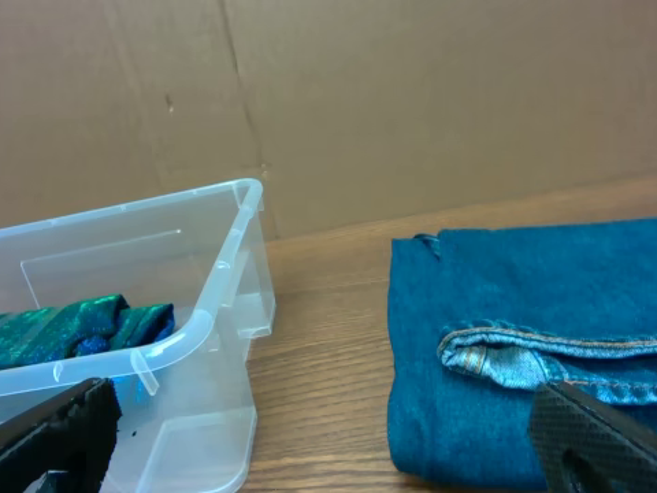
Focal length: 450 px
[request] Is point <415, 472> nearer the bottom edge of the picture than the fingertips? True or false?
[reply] True
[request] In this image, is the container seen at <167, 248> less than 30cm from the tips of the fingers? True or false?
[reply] False
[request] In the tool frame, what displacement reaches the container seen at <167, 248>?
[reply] Left 17.0cm, down 13.1cm, forward 36.0cm
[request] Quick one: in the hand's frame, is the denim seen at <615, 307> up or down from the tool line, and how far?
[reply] Down 9.7cm
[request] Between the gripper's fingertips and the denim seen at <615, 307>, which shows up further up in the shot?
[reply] The denim seen at <615, 307>
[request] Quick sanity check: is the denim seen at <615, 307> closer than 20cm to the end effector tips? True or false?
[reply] False
